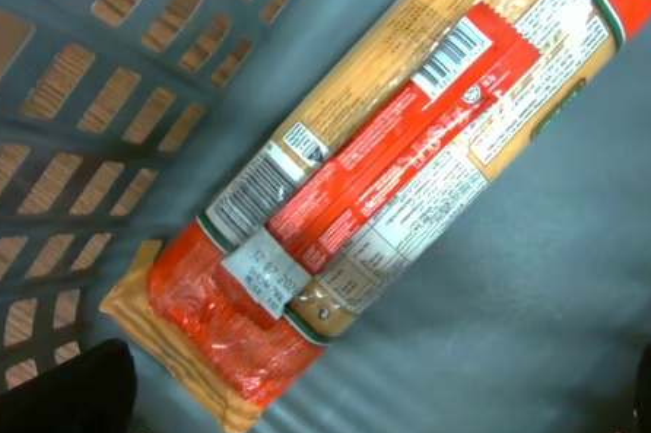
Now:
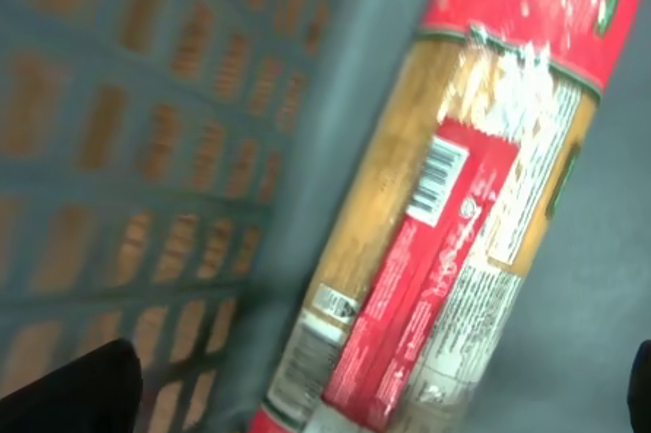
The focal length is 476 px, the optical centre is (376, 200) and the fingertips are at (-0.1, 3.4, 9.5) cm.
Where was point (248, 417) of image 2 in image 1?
[175, 229]
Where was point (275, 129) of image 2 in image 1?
out of view
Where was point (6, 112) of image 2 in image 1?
out of view
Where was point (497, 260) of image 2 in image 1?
[475, 156]
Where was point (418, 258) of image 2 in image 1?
[407, 125]
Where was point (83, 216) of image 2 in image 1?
out of view
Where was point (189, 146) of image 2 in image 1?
out of view
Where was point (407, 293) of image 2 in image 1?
[384, 154]
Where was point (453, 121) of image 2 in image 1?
[487, 8]
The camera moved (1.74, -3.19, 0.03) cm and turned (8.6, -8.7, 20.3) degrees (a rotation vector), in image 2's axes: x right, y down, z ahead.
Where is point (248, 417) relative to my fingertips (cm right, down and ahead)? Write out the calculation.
Match in image 1: (175, 229)
Lens distortion: small
Corrected for the turn = (175, 229) rotated by (-8.6, 8.7, -20.3) degrees = (284, 352)
Shift in y = 352 − 417 = -65 px
Pixels from centre = 352 − 200 = 152 px
Depth = (focal length × move down − pixels from centre × move ahead) ÷ shift = (476 × (-3.19) − 152 × 0.03) ÷ (-65) = (-1518.44 − 4.56) ÷ (-65) = -1523 ÷ (-65) = 23.4 cm
Right of the camera ≈ -6.4 cm
Down from the camera ≈ 10.8 cm
Offset = (right, down, depth) − fingertips = (-6.4, 10.8, 23.4) − (-0.1, 3.4, 9.5) = (-6.3, 7.4, 13.9) cm
If I closed now, would that point be between the fingertips? no
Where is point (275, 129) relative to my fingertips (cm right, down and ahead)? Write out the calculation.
Match in image 1: out of view, so can't triangulate
Depth by eye ≈ 21.3 cm
Right of the camera = (x − centre x) × depth ÷ focal length = (275 − 376) × 21.3 ÷ 476 = -4.5 cm
Down from the camera = (y − centre y) × depth ÷ focal length = (129 − 200) × 21.3 ÷ 476 = -3.2 cm
Offset = (right, down, depth) − fingertips = (-4.5, -3.2, 21.3) − (-0.1, 3.4, 9.5) = (-4.4, -6.6, 11.8) cm
If I closed now, would that point be between the fingertips? no
